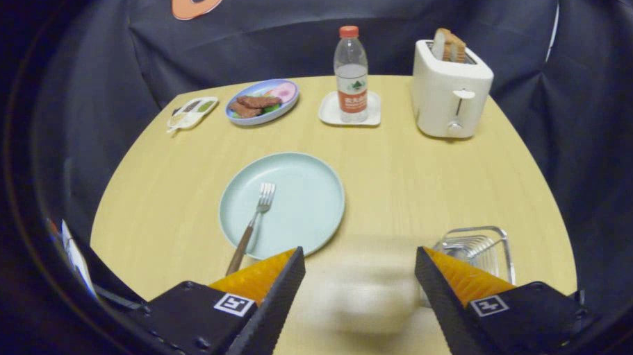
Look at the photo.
pixel column 265, row 136 distance from viewpoint - 49 cm.
larger camera distance pixel column 392, row 114 or pixel column 376, row 33 - Pixel column 376, row 33.
pixel column 281, row 264 depth (from camera) - 13 cm.
pixel column 265, row 136 distance from pixel column 392, row 114 - 29 cm.
viewer distance to pixel column 379, row 316 - 22 cm.
